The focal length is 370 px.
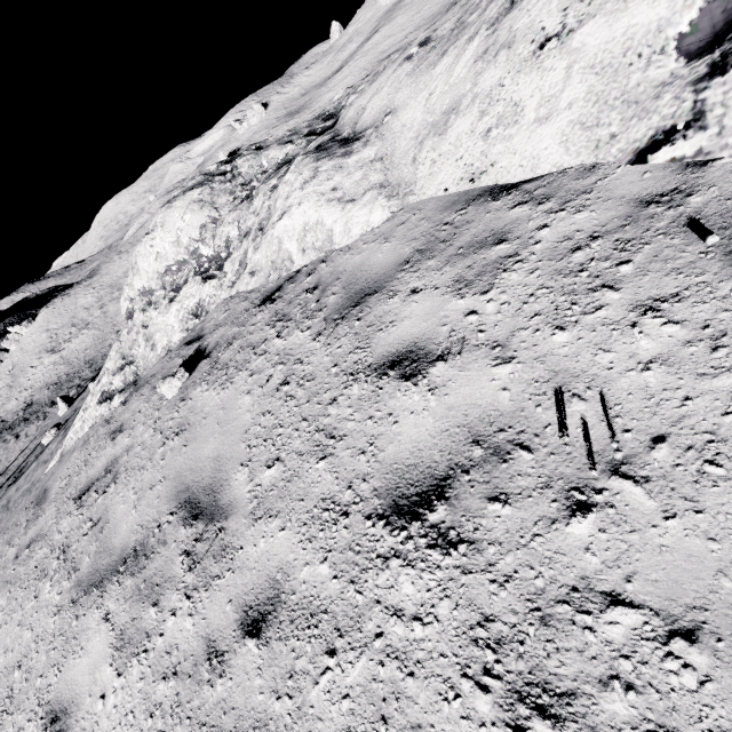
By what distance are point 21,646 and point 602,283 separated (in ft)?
21.9

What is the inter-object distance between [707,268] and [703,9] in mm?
2090

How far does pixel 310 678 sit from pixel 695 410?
2.37m

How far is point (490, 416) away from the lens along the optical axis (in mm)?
2201

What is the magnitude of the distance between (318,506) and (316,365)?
1.39 m

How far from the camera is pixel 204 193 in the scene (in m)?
8.20

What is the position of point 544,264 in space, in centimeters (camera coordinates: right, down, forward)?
(124, -70, 254)

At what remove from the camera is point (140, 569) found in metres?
3.52

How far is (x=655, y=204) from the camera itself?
7.50 feet

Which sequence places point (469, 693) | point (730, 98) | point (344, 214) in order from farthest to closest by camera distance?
point (344, 214) > point (730, 98) > point (469, 693)

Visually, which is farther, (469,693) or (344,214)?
(344,214)

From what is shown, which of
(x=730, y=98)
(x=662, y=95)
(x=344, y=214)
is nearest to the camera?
(x=730, y=98)

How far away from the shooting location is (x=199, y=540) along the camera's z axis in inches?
127

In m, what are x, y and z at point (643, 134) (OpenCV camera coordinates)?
(1.95, -1.63, 2.58)

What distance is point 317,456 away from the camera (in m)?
2.89

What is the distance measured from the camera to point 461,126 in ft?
13.1

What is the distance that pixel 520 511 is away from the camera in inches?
72.2

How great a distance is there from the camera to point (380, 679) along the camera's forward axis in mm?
1812

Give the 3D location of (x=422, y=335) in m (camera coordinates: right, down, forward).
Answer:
(0.45, -0.24, 2.91)

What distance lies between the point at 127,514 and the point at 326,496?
10.1 ft

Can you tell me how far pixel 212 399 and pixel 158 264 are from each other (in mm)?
5374

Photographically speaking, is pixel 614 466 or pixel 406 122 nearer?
pixel 614 466

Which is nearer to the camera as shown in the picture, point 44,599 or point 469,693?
point 469,693
